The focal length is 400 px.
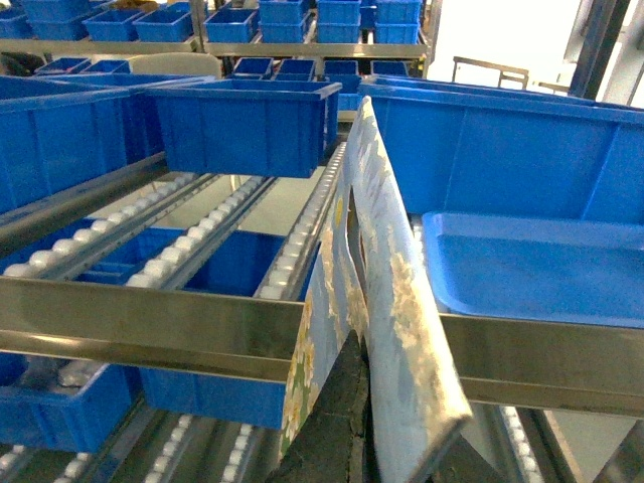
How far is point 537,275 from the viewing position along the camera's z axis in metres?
0.47

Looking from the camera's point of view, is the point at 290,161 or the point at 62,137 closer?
the point at 62,137

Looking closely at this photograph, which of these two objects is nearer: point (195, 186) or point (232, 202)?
point (232, 202)

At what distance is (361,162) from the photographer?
0.461 ft

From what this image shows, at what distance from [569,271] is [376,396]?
490mm

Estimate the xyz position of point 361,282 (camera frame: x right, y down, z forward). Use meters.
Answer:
(0.008, 0.009, 0.112)

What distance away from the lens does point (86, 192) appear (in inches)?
26.60

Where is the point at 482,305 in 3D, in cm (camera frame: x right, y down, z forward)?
(15.5, 5.7, 41.2)

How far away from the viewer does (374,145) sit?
0.421ft

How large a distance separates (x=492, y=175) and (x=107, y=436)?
0.90m

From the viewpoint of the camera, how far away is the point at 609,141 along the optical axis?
19.05 inches

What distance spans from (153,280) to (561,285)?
462 millimetres

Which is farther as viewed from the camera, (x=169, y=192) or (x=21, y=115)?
(x=169, y=192)

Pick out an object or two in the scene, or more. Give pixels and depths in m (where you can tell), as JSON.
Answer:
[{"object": "flat blue tray", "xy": [533, 266], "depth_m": 0.488}, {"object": "flower gift bag", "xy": [377, 303]}]

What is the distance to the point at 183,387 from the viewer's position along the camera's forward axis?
84.9cm

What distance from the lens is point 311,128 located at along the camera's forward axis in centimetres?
77.9

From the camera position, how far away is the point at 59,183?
2.135 ft

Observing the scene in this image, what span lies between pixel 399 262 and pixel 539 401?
35.0 centimetres
